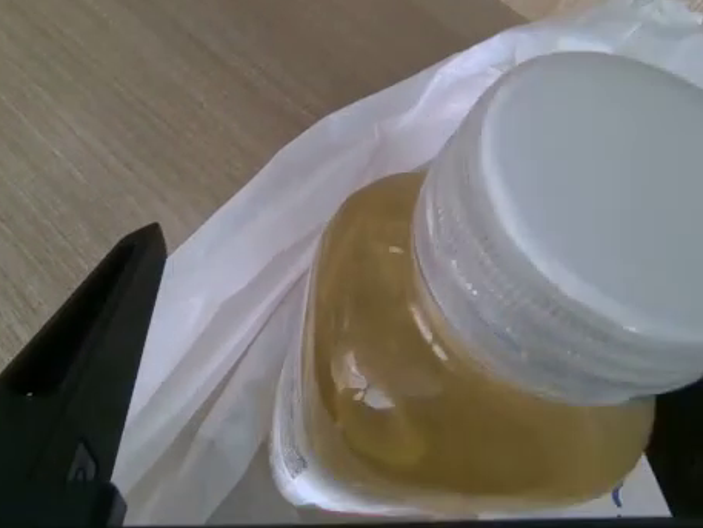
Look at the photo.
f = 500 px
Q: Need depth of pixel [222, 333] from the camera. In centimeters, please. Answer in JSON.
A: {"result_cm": 20.4}
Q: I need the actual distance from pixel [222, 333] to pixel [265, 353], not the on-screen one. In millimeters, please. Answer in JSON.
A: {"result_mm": 20}
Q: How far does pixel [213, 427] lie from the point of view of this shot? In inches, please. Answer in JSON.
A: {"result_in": 7.5}
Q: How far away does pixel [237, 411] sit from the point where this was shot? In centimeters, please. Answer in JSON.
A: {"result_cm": 19.6}
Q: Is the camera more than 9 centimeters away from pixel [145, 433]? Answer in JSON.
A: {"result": true}
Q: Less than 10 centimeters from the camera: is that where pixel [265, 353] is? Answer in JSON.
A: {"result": false}
